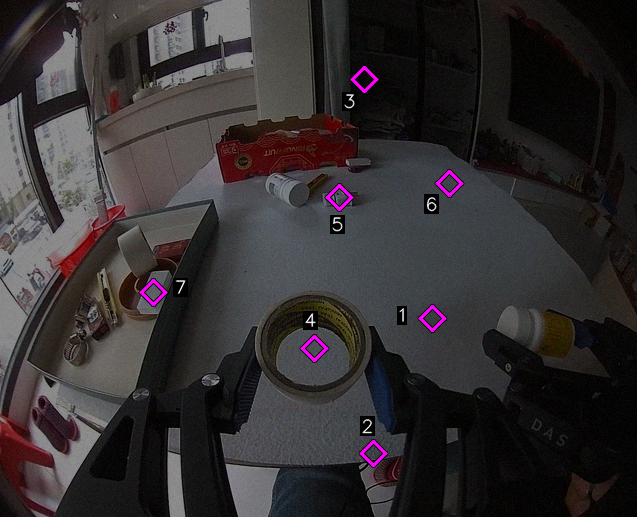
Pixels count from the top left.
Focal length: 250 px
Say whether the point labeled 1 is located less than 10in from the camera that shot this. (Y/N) Y
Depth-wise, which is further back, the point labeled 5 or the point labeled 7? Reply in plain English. The point labeled 5.
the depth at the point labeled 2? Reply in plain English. I'd say 4.9in.
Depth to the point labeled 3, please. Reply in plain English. That's 43.8in.
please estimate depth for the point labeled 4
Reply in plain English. 7.6in.
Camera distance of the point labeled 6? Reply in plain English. Estimated at 17.1in.
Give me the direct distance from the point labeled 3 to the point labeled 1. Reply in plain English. Estimated: 59.6in.
